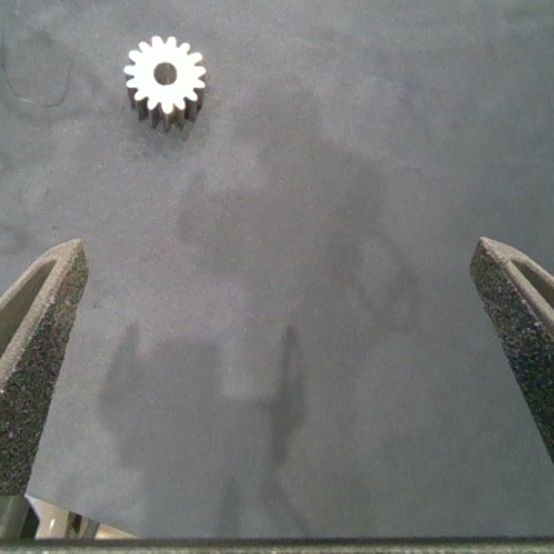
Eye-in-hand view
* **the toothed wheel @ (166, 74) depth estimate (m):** 0.321
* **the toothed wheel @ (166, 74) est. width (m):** 0.047
